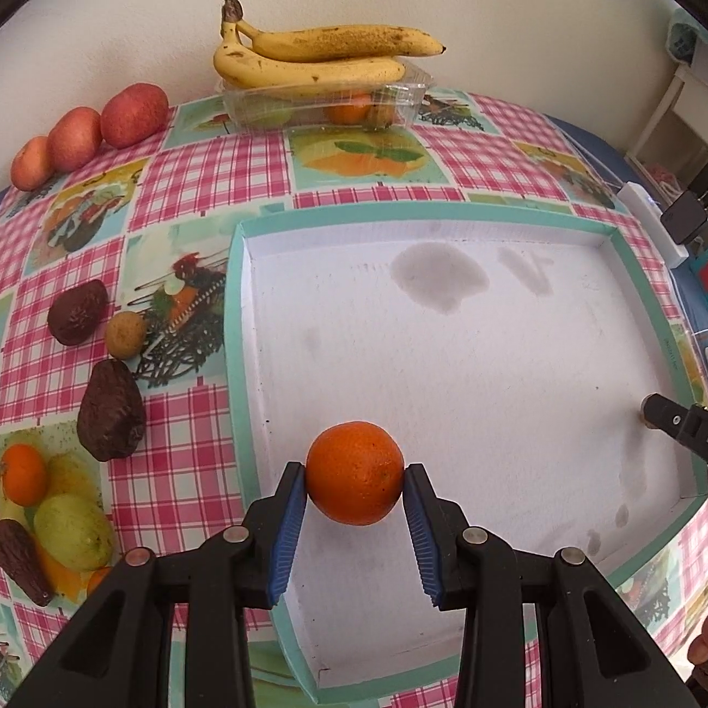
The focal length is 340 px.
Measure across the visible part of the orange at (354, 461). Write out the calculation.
True span ≈ 3.8 cm
Endpoints: (350, 524), (358, 421)
Apparent span = sqrt((358 - 350)^2 + (524 - 421)^2) = 103 px
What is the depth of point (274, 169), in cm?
20.4
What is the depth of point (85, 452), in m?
0.139
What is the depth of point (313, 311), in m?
0.171
